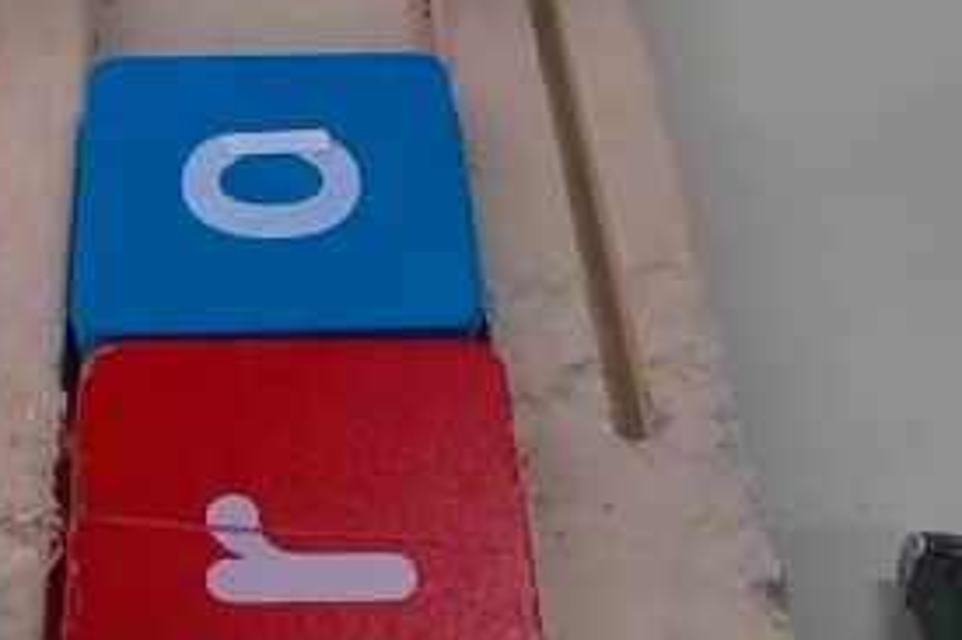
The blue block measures 31 millimetres across.
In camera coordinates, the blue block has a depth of 110 millimetres.
